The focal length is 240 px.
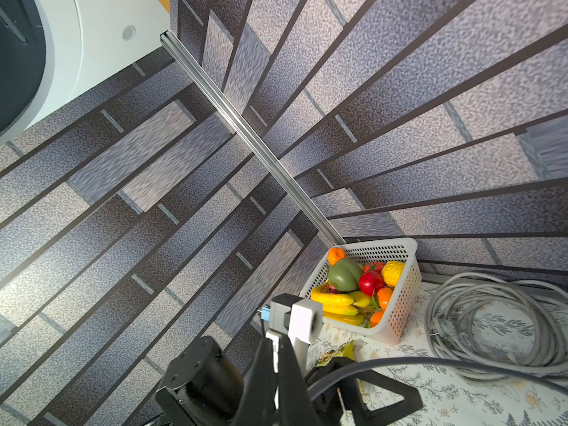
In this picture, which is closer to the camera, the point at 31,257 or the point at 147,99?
the point at 31,257

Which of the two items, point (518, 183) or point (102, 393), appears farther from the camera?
point (102, 393)

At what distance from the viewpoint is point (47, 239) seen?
1.831ft

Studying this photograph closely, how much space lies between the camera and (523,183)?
387 millimetres

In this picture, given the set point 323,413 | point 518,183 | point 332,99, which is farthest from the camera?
point 332,99

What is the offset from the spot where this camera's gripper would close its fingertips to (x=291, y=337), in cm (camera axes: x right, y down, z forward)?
(1.1, 5.9, 13.3)

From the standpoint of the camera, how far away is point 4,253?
1.719 feet

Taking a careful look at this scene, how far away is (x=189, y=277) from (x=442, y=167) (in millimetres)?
669

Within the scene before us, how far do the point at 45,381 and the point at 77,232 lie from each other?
333 mm

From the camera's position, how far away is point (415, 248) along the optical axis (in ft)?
1.97

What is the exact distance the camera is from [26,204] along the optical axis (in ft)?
1.79

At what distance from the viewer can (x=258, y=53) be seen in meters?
0.55

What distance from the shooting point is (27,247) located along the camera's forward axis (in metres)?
0.54

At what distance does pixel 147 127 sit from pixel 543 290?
96.2 cm

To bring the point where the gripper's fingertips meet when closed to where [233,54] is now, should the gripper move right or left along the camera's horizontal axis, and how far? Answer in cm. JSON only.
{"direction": "left", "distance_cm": 12.6}

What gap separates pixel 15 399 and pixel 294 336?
0.75 m

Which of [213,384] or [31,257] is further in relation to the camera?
[31,257]

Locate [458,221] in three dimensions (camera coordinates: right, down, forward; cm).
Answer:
(35.6, 1.6, 50.8)

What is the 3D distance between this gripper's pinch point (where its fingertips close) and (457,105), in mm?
436

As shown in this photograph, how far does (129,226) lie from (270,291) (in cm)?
46.1

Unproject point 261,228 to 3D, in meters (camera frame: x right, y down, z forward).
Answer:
(-0.079, 0.049, 0.800)

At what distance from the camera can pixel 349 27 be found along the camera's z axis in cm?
39.5

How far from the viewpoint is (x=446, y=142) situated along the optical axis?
1.384 feet

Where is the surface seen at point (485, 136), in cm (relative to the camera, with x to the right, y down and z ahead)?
(30.7, -10.8, 38.1)

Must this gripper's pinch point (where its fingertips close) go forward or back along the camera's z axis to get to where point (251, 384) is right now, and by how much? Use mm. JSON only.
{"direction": "back", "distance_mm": 26}

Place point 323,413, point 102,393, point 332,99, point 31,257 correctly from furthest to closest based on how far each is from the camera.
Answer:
point 102,393 → point 31,257 → point 332,99 → point 323,413

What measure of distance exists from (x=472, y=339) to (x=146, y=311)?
75.1 centimetres
